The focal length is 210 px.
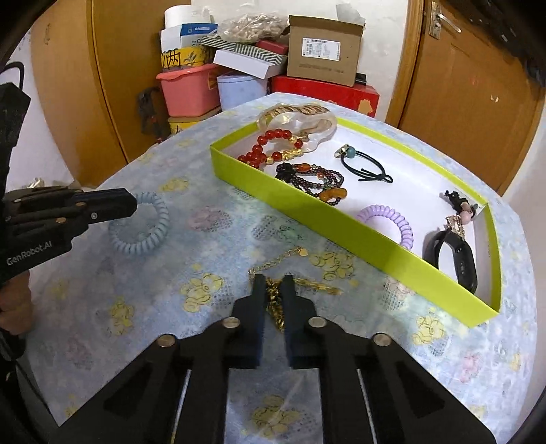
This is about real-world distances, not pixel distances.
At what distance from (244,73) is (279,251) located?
717 millimetres

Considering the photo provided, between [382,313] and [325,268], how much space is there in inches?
1.99

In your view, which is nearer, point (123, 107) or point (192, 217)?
point (192, 217)

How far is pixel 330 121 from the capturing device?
0.210 metres

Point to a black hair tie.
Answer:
(365, 164)

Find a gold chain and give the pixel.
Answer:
(273,291)

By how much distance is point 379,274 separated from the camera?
13.4 cm

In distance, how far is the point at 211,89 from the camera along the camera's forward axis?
0.667 m

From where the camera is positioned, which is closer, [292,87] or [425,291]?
[425,291]

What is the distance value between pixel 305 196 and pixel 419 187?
0.162 m

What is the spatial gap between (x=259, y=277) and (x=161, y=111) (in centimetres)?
88.7

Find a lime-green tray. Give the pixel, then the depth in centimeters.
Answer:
(341,225), 13.2 centimeters

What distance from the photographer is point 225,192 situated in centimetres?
18.1

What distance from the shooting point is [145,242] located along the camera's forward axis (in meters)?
0.138

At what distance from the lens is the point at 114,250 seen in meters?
0.140

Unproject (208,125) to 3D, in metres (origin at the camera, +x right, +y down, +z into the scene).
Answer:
(-0.094, -0.153, 0.274)

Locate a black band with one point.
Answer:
(457, 259)

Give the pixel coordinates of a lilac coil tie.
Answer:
(391, 215)

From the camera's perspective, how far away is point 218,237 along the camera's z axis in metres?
0.152

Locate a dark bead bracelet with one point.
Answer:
(307,178)

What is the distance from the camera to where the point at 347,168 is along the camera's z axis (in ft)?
0.666

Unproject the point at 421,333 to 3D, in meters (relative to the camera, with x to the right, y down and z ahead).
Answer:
(0.103, 0.072, 0.103)

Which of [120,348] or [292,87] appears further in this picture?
[292,87]
